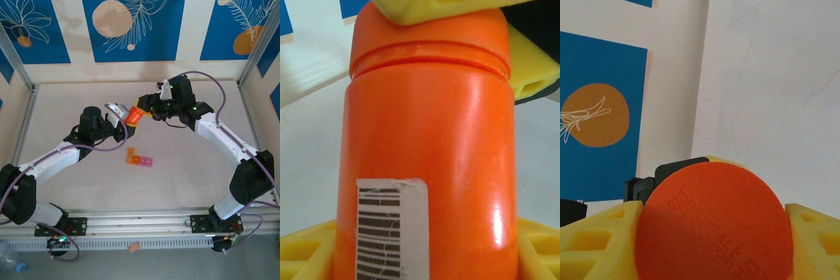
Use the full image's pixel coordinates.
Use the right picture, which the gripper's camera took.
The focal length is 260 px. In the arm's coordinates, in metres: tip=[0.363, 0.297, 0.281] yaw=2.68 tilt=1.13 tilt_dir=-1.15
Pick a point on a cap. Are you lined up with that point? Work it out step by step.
Cap: at (716, 230)
Spot straight below the gripper: (714, 217)
Offset right in the image ≈ 0.015 m
Offset up in the image ≈ 0.000 m
Image right, in the arm's axes = (cos(yaw), sin(yaw)) = (cos(2.68), sin(2.68)) = (-0.895, 0.445)
Image up, in the arm's axes = (-sin(yaw), cos(yaw)) = (-0.445, -0.895)
Move = offset right × image right + offset up × image up = 0.015 × (-0.895, 0.445) + 0.000 × (-0.445, -0.895) = (-0.013, 0.007) m
New position = tip + move = (0.363, 0.297) + (-0.013, 0.007) = (0.350, 0.304) m
Distance to move = √((-0.013)² + 0.007²) = 0.015 m
Lined up (within 0.02 m)? 0.015 < 0.02, so yes
